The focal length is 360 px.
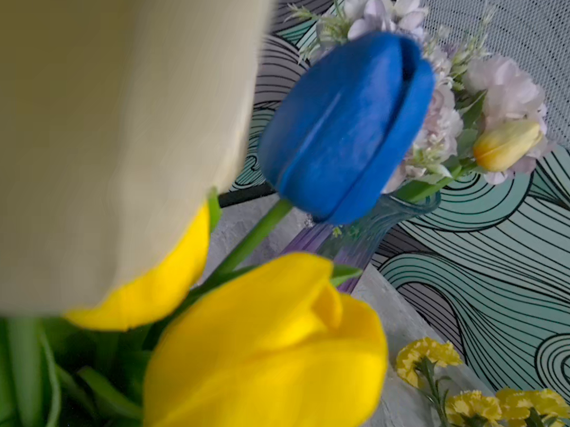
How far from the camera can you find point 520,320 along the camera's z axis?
0.578 m

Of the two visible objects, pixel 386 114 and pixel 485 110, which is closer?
pixel 386 114

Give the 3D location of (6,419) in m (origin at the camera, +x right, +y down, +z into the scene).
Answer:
(-0.061, 0.042, 0.067)

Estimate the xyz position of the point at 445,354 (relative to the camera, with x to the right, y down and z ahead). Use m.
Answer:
(0.195, 0.169, 0.475)

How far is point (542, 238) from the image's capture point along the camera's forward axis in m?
0.545

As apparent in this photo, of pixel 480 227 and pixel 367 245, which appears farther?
pixel 480 227

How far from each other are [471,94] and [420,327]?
35.1 centimetres

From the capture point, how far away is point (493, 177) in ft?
1.275

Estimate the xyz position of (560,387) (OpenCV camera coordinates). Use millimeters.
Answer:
(385, 235, 563)

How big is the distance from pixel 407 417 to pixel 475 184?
1.072 feet

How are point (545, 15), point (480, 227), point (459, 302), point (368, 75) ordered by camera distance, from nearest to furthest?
point (368, 75) < point (545, 15) < point (480, 227) < point (459, 302)

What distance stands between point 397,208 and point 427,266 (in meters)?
0.349

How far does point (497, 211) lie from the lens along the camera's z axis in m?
0.571

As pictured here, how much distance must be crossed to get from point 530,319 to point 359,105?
617 millimetres

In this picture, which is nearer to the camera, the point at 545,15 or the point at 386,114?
the point at 386,114

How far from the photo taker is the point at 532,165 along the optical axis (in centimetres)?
36.8

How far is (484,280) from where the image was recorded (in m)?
0.597

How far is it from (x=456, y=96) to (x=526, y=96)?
50 mm

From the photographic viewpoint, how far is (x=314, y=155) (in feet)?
0.270

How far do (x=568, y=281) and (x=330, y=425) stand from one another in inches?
23.61

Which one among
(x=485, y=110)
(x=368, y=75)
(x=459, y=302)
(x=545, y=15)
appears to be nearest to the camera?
(x=368, y=75)

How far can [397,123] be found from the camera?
0.081 meters

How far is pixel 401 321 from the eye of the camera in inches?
22.19
